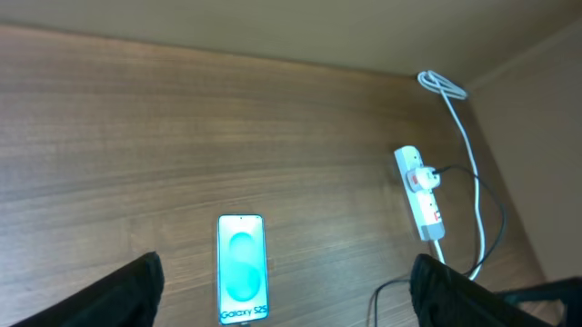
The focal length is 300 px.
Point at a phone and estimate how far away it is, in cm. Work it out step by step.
Location: (243, 281)
Edge pixels: (217, 269), (266, 268)
Span in pixels = sqrt((266 - 217)**2 + (269 - 268)**2) = 49 px
Actual span ~ 7.1 cm
Depth = focal length * actual span / span in pixels = 300 * 7.1 / 49 = 43.5 cm
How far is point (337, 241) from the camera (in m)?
0.51
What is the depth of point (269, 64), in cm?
57.8
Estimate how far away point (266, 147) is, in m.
0.51
